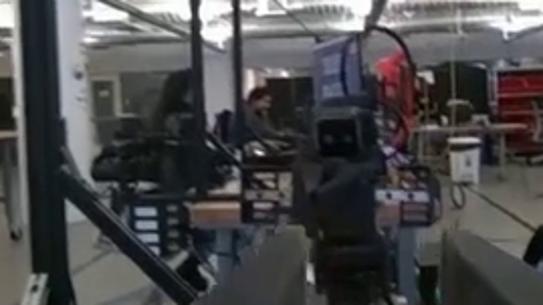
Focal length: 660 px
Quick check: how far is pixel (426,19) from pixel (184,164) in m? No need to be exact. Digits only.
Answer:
4.0
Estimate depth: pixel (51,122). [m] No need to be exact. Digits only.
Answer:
0.8
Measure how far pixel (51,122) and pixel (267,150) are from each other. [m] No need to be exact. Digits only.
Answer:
2.5
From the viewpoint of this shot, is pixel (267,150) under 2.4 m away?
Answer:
No.
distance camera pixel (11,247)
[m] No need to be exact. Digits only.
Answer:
5.0
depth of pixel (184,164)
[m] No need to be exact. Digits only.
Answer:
2.4
